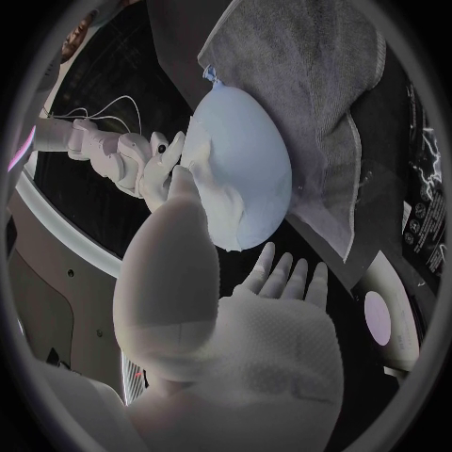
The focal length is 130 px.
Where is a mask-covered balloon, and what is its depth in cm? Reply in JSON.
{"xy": [240, 178], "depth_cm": 12.0}
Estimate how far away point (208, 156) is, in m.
0.119
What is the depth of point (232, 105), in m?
0.110
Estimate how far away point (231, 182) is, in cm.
12.2
